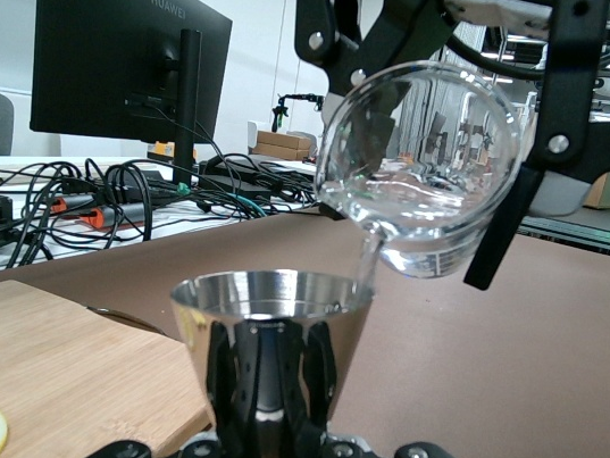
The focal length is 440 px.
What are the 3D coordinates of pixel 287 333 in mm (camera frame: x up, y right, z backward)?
(-23, -4, -94)

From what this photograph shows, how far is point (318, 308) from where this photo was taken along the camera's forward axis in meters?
0.147

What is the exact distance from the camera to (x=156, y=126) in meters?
0.960

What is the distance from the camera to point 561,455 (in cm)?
28.2

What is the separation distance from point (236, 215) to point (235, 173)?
0.287m

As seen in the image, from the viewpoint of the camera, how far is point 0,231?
1.577 feet

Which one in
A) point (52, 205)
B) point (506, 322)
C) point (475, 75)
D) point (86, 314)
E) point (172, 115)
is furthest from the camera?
point (172, 115)

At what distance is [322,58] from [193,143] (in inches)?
31.98

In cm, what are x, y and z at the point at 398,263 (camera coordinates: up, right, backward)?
(-1.4, 3.8, -17.7)

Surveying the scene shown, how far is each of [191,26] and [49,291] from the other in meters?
0.775

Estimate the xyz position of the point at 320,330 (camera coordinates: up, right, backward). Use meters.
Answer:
(-0.023, 0.004, -0.097)

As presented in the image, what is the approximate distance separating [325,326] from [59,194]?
25.85 inches

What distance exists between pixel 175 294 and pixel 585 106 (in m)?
0.147

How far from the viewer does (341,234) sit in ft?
2.687

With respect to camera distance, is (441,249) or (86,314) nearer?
(441,249)

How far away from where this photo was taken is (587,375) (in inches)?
15.76

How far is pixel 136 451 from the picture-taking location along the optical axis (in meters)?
0.104

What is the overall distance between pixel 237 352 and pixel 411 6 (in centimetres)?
14.7

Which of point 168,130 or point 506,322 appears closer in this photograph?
point 506,322

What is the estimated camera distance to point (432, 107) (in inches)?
6.05

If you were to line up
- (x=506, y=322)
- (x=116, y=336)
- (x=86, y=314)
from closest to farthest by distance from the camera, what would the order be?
(x=116, y=336) < (x=86, y=314) < (x=506, y=322)

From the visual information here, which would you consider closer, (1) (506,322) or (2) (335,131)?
(2) (335,131)

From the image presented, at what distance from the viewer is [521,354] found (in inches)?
16.77
